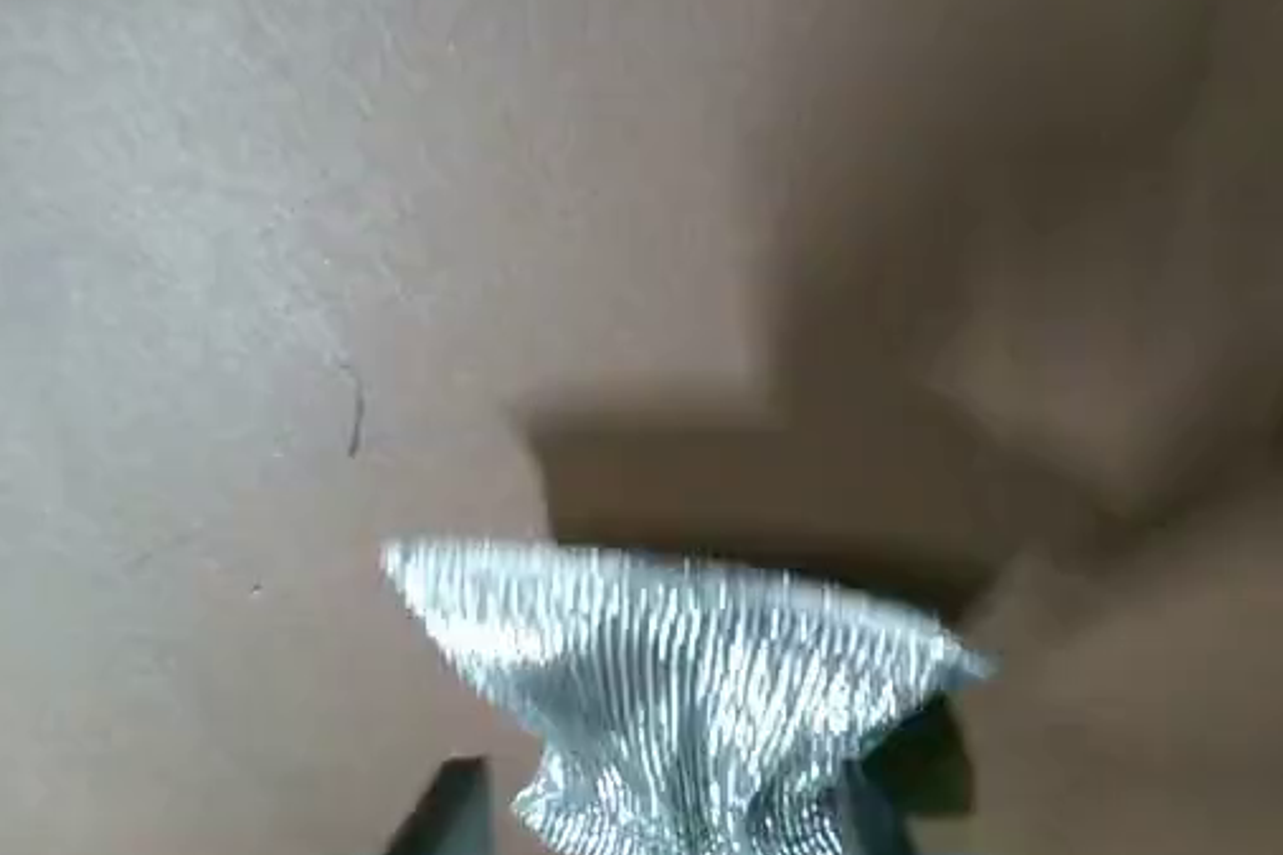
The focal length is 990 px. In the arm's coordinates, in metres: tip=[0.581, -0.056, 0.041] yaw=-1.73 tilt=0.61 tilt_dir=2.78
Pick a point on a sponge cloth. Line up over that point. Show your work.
Sponge cloth: pixel (696, 688)
Where the gripper would land: (670, 789)
Error right in the image ≈ 0.004 m
Error up in the image ≈ 0.022 m
Image right, in the arm's axes = (cos(yaw), sin(yaw)) = (cos(-1.73), sin(-1.73)) = (-0.159, -0.987)
Image up, in the arm's axes = (-sin(yaw), cos(yaw)) = (0.987, -0.159)
Move = error right × image right + error up × image up = 0.004 × (-0.159, -0.987) + 0.022 × (0.987, -0.159) = (0.021, -0.007) m
New position = tip + move = (0.581, -0.056) + (0.021, -0.007) = (0.602, -0.063) m
Distance to move = √(0.021² + (-0.007)²) = 0.022 m
Lined up to begin with (within 0.02 m)? 0.022 ≥ 0.02, so no
